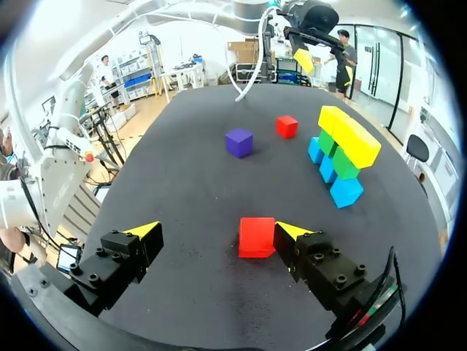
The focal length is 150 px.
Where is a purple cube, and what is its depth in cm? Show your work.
Pixel: (238, 139)
Edges: (226, 143), (252, 143)
Span in pixels = 252 - 226 = 26 px
Actual span ≈ 4.0 cm
Distance = focal length · actual span / span in pixels = 150 · 4.0 / 26 = 23.1 cm
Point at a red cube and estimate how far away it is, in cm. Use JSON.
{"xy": [286, 124], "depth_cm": 24.3}
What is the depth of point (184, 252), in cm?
13.6
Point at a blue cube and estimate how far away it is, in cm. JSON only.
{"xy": [346, 191], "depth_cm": 13.6}
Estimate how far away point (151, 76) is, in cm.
321.4
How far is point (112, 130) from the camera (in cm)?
223.6
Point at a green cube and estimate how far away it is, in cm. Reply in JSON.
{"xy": [343, 164], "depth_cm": 13.9}
